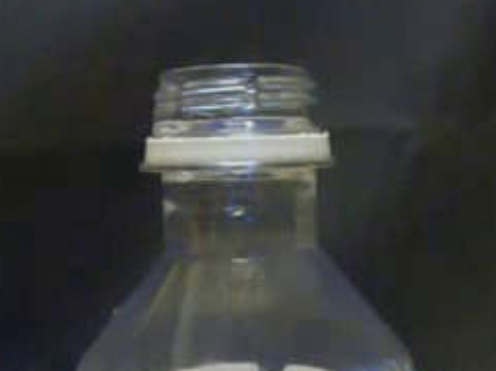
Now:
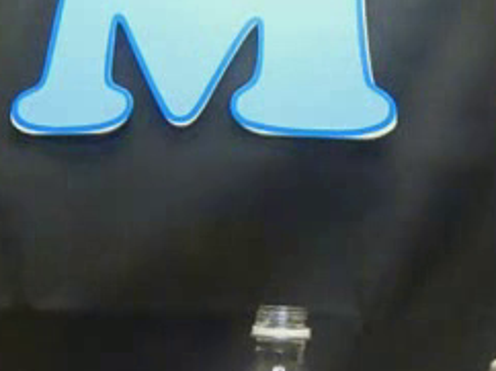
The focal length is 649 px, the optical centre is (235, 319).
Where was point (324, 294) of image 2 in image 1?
[355, 94]
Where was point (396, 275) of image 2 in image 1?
[470, 71]
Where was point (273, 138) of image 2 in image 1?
out of view
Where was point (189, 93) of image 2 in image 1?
out of view
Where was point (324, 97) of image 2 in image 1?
out of view
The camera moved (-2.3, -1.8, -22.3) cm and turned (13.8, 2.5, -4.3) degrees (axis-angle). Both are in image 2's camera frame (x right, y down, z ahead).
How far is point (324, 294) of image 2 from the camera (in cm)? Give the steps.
Match in image 1: (355, 94)
Lens distortion: too large to triangulate
Depth by eye ≈ 56.0 cm
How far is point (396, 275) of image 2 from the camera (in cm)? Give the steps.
Match in image 1: (470, 71)
Lens distortion: too large to triangulate
Depth by eye ≈ 56.0 cm
